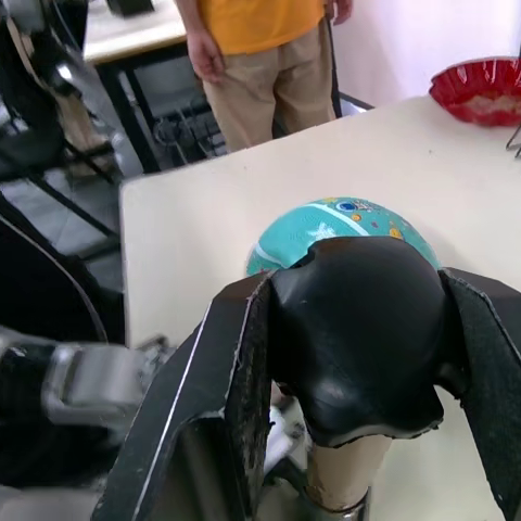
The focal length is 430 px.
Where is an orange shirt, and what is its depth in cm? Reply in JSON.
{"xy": [254, 24], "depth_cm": 101.0}
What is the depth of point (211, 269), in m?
0.554
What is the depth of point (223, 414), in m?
0.057
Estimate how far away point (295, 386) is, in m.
0.082
